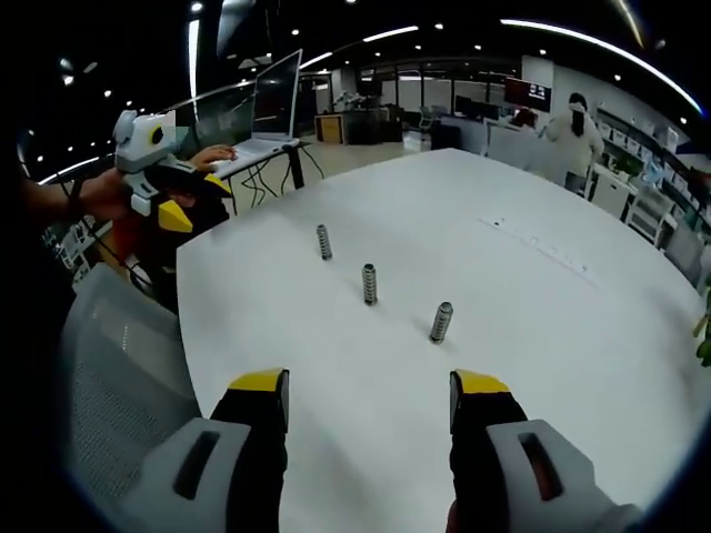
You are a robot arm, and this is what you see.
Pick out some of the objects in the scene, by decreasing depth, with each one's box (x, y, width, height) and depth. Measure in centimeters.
- white chair: [419, 107, 15, 25]; 433.2 cm
- black computer monitor: [358, 80, 24, 17]; 418.6 cm
- white chair: [487, 124, 51, 46]; 89.0 cm
- laptop: [214, 50, 88, 129]; 46.0 cm
- black computer monitor: [252, 50, 50, 89]; 45.5 cm
- metal spring: [317, 224, 15, 36]; 36.0 cm
- metal spring: [362, 263, 16, 42]; 26.2 cm
- metal spring: [430, 302, 23, 42]; 21.7 cm

